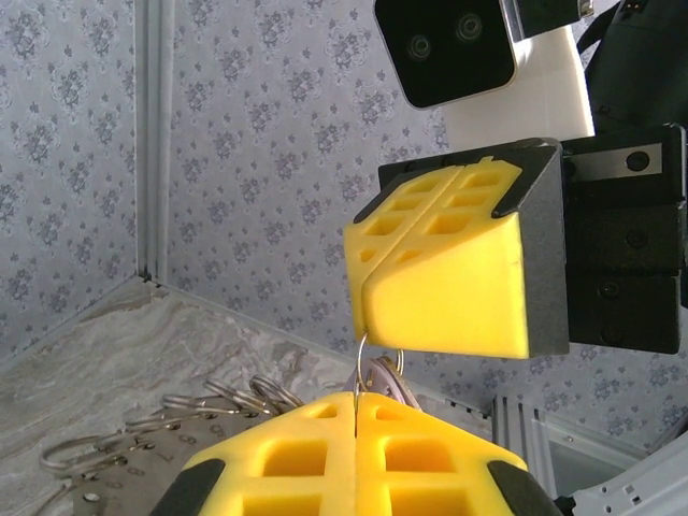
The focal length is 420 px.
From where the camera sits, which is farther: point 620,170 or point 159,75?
point 159,75

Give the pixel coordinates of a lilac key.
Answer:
(384, 376)

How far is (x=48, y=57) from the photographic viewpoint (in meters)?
0.523

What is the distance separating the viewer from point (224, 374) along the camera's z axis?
67.3 cm

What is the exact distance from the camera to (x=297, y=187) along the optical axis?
2.356ft

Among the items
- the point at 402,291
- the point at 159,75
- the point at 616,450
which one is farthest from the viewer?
the point at 616,450

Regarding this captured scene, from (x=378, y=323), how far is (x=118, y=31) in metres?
0.708

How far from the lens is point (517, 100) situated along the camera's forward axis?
0.150 metres

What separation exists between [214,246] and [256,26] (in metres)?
0.399

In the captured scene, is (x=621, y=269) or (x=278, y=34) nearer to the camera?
(x=621, y=269)

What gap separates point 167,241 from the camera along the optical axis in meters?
0.845

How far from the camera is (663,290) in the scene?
0.122m

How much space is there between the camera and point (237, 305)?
872mm

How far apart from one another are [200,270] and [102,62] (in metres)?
0.403

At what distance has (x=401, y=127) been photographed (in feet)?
2.059

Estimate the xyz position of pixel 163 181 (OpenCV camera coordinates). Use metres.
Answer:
(-0.342, -0.143, 0.775)

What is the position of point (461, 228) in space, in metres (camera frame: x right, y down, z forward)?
(0.027, -0.007, 0.100)

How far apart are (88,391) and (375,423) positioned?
65.5cm
